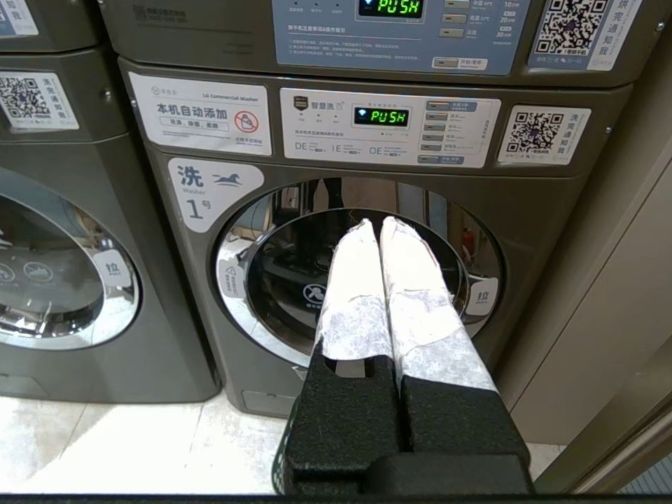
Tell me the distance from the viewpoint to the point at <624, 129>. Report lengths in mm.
about 640 mm
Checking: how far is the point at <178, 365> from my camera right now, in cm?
about 114.1 cm
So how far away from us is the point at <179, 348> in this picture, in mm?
about 1091 mm
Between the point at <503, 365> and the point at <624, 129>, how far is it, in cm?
about 63.8 cm
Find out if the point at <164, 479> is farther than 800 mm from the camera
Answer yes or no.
yes
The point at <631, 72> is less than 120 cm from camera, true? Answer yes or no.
yes
